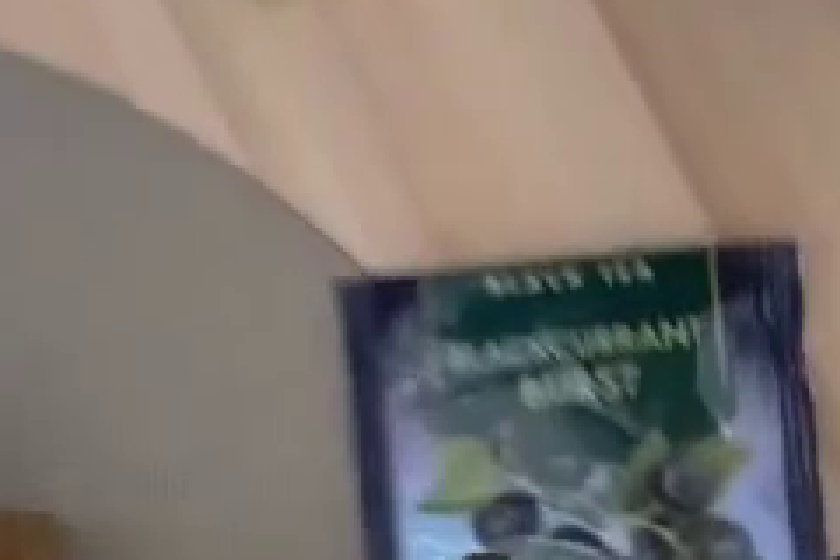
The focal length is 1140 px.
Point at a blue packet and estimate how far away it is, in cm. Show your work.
Position in the image: (582, 516)
Edge pixels: (370, 550), (816, 509)
Span in pixels = √((816 − 370)² + (550 − 509)²) = 448 px
Real span ≈ 6.4 cm
Distance from the camera = focal length × real span / span in pixels = 1140 × 6.4 / 448 = 16.3 cm
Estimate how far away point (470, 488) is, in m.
0.162
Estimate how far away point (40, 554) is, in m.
0.171
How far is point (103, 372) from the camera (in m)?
0.174
